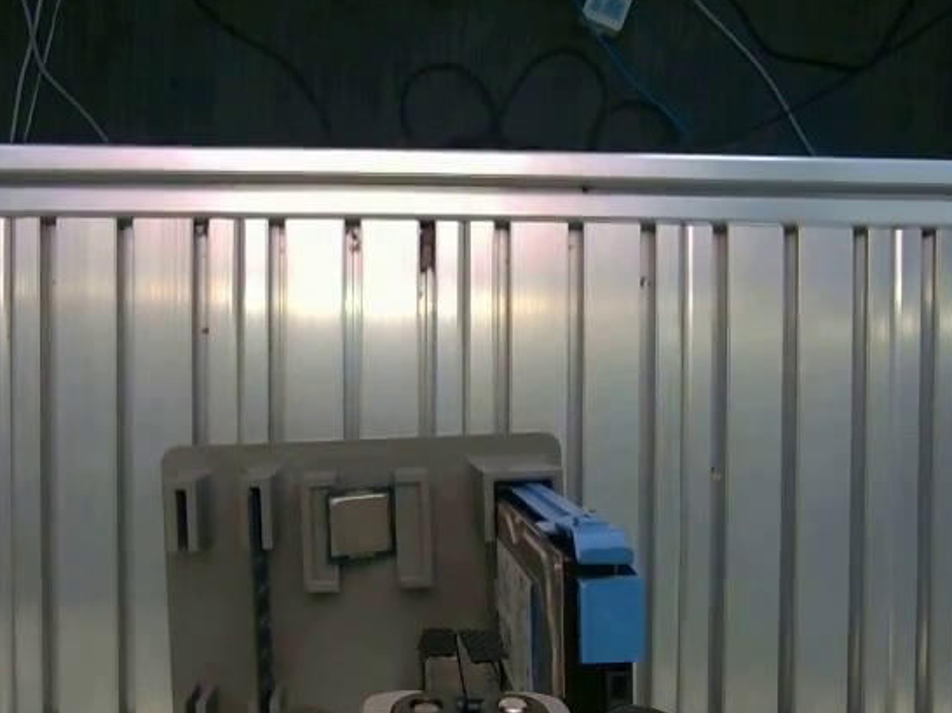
Input: Which horizontal direction in the camera image points from the small square silver chip seen at (360, 525) toward the disk: right or left?
Output: right
Input: Suppose a light puff of air blows the small square silver chip seen at (360, 525) slightly toward the camera's left. Do the small square silver chip seen at (360, 525) and the disk end up further apart or closer together?
Output: further apart
